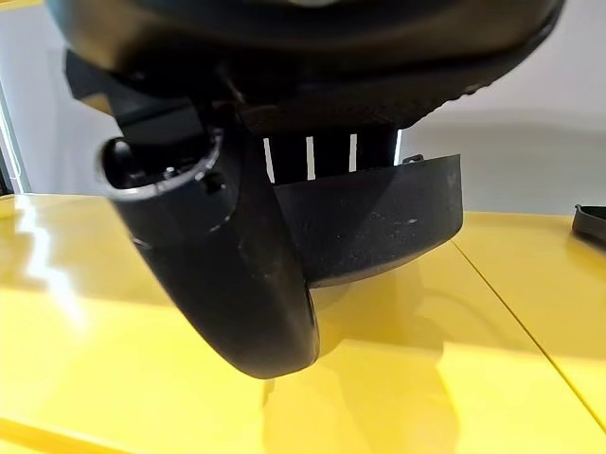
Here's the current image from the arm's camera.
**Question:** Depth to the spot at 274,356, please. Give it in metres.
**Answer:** 0.074 metres

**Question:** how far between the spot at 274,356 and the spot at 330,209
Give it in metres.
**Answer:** 0.042 metres

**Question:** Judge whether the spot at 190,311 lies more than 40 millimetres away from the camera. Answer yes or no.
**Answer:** yes

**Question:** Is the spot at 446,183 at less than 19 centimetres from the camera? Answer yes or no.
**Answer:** yes

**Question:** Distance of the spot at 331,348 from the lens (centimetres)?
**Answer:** 18.2 centimetres

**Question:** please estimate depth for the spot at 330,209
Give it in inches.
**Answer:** 3.2 inches

